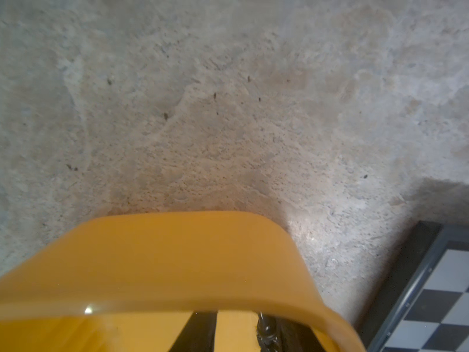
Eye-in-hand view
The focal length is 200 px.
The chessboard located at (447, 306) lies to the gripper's right.
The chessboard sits 12.3 centimetres from the camera.
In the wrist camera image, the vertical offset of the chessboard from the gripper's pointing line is 3.0 centimetres down.
